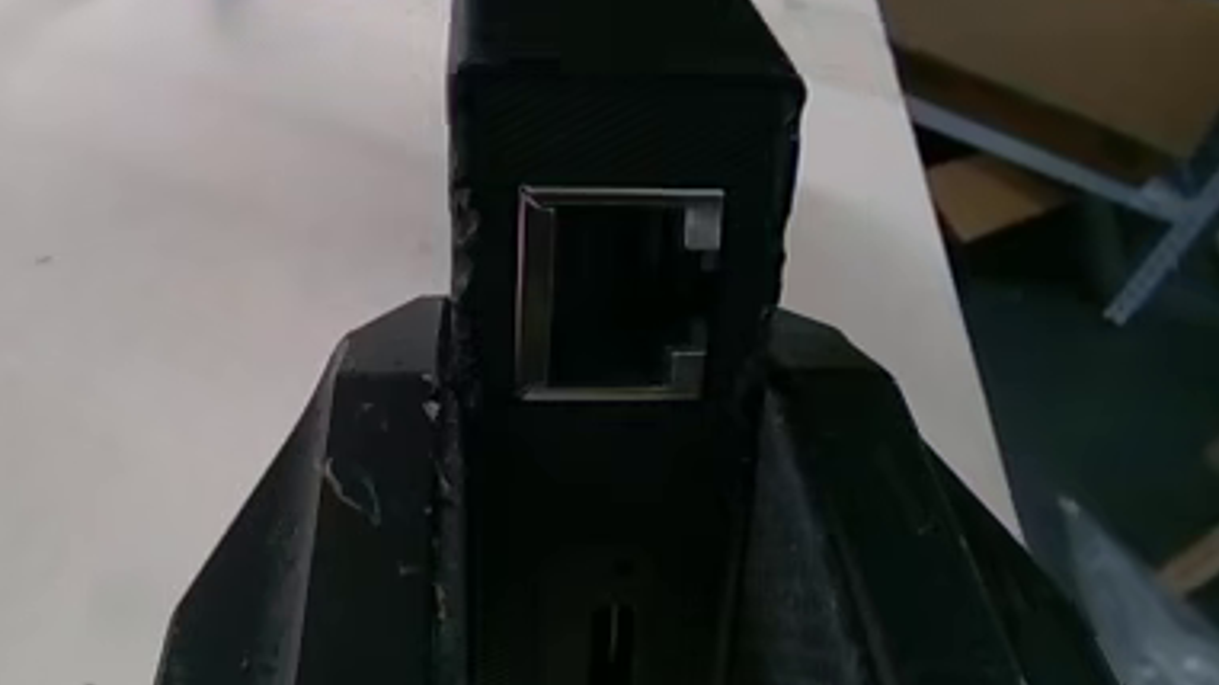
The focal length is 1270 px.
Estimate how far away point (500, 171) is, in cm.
7.5
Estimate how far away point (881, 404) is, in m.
0.077
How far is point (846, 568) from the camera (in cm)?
6.5
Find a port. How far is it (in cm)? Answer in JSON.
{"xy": [619, 260], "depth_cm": 7.6}
